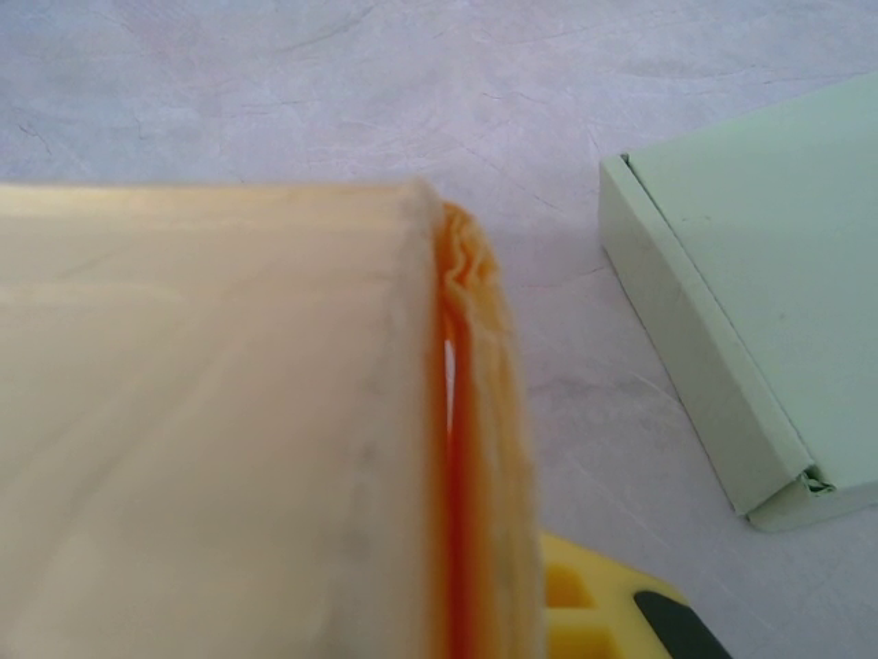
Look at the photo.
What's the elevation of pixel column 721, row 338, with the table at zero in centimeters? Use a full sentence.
Pixel column 721, row 338 is 4.1 cm above the table.
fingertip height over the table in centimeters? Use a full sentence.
The fingertips are 6.6 cm off the table.
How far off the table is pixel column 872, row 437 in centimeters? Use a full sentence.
Measured up from the table, pixel column 872, row 437 is at 4.1 cm.
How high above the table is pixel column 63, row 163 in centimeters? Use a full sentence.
Pixel column 63, row 163 is 0.0 cm above the table.
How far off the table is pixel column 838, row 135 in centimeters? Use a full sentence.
Measured up from the table, pixel column 838, row 135 is at 4.2 cm.
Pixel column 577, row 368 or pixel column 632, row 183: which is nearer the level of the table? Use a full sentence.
The one that's lower is pixel column 577, row 368.
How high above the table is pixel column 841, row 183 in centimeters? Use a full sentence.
Relative to the table, the height of pixel column 841, row 183 is 4.2 cm.
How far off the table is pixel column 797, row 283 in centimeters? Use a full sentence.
Pixel column 797, row 283 is 4.1 cm above the table.
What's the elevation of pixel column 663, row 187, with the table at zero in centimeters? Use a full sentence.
Relative to the table, the height of pixel column 663, row 187 is 4.1 cm.
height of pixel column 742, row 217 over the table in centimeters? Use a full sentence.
Pixel column 742, row 217 is 4.1 cm above the table.
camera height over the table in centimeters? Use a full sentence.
The camera is 16.1 cm above the table.
